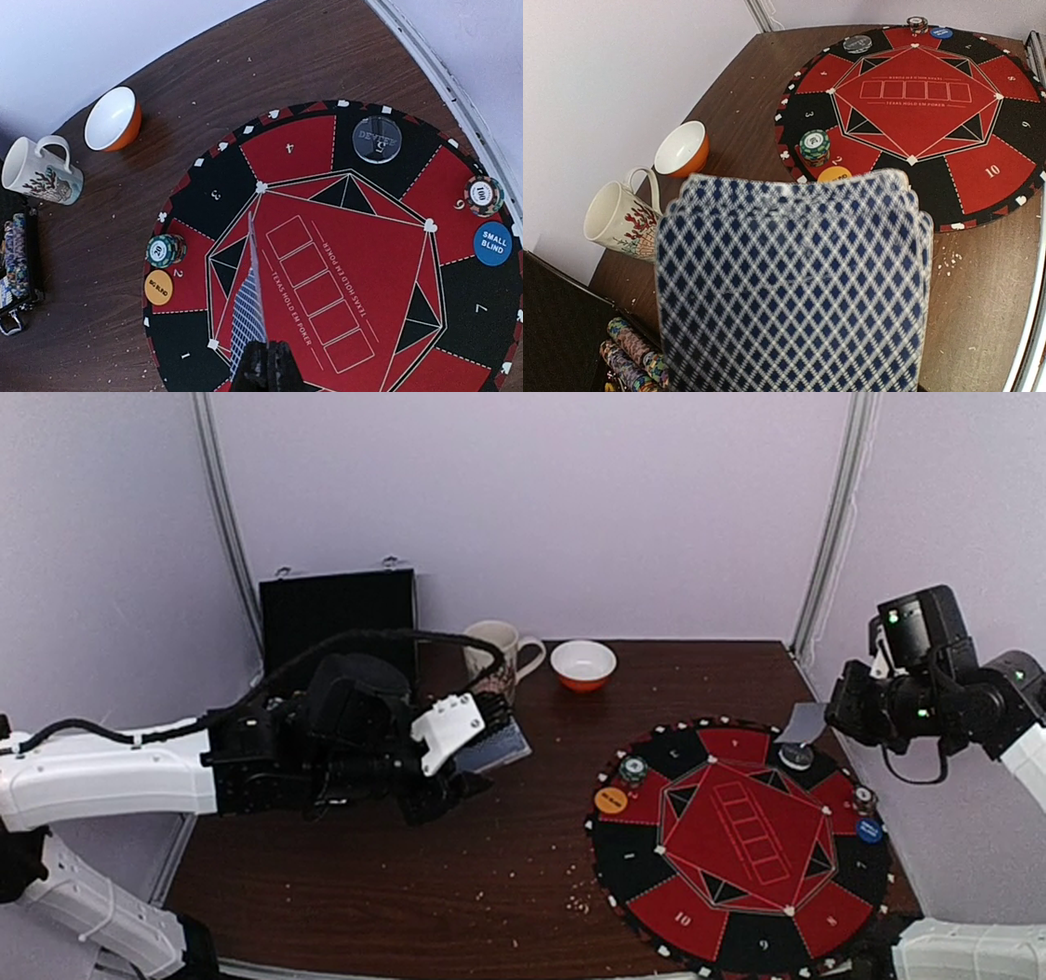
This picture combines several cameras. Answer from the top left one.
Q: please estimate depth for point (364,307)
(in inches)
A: 12.4 in
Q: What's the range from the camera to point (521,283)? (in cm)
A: 25.7 cm
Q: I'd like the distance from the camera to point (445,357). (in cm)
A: 26.8 cm
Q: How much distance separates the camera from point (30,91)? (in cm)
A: 52.1 cm
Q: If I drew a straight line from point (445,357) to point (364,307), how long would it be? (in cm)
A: 11.0 cm
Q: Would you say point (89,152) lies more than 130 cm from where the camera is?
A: Nope
